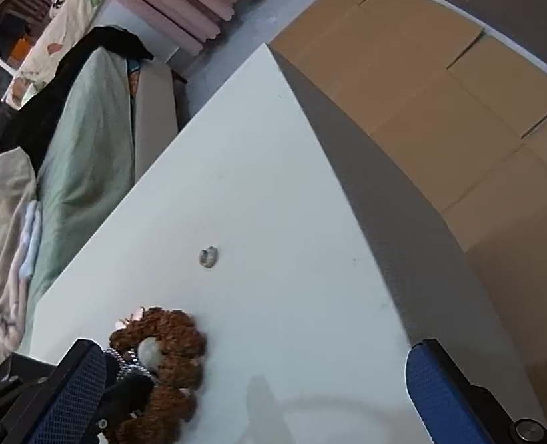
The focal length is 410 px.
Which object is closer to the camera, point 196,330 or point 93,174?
point 196,330

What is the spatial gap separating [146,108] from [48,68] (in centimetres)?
81.4

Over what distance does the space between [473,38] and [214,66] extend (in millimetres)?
1090

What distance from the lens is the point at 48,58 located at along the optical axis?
155.5 cm

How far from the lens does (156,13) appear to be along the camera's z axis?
1447 millimetres

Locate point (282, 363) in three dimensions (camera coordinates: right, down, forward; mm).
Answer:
(4, 61, 171)

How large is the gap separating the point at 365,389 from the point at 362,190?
0.345 feet

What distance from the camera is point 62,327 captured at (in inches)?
15.13

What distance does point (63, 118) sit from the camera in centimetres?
102.8

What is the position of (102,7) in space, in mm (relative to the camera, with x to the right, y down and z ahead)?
(-717, -925, 1473)

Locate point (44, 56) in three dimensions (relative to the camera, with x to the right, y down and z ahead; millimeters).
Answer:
(-1029, -765, 1547)

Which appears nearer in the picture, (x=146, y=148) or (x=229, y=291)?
(x=229, y=291)

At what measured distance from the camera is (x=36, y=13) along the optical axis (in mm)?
1948

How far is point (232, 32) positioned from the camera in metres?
1.601

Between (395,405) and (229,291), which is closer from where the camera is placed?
(395,405)

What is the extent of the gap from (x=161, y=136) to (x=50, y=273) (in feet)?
2.197

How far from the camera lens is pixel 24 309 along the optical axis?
534mm

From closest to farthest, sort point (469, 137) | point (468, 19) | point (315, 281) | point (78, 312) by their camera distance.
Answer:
point (315, 281) → point (78, 312) → point (469, 137) → point (468, 19)

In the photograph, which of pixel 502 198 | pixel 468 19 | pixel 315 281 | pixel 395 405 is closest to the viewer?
pixel 395 405

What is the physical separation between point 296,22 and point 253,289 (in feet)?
4.180

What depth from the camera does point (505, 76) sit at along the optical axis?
63.8 centimetres

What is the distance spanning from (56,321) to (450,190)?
61.1cm

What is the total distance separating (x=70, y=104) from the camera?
3.468 ft
